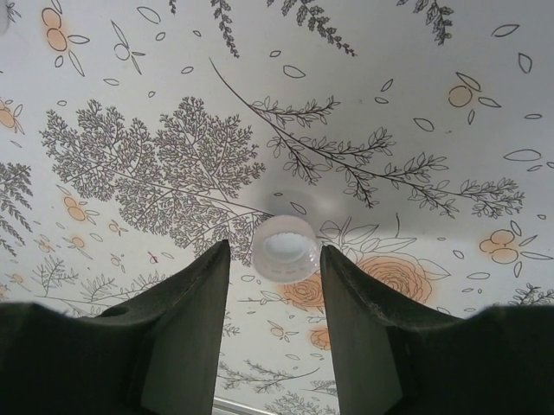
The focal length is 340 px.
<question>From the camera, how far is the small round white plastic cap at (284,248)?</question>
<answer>About 153mm.</answer>
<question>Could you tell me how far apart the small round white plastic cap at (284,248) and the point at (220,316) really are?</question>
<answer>About 44mm.</answer>
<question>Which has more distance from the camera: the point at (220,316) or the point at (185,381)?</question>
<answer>The point at (220,316).</answer>
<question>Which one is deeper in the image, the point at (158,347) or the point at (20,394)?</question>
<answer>The point at (158,347).</answer>
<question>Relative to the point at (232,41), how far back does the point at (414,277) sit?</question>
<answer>About 34mm.</answer>
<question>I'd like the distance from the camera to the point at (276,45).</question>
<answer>About 123mm.</answer>
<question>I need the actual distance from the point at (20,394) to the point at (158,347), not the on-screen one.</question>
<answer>About 28mm.</answer>
